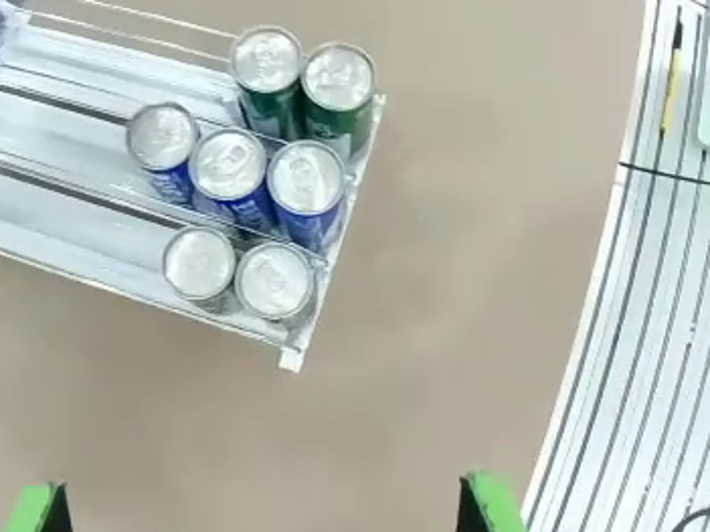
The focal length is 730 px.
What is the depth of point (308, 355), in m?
0.60
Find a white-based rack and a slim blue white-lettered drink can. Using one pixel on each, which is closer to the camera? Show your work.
White-based rack: pixel (41, 187), depth ≈ 64.4 cm
Slim blue white-lettered drink can: pixel (306, 176), depth ≈ 48.0 cm
Compare the depths: 48.0 < 64.4
Closer: slim blue white-lettered drink can
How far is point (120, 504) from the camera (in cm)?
59.5
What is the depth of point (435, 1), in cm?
64.5
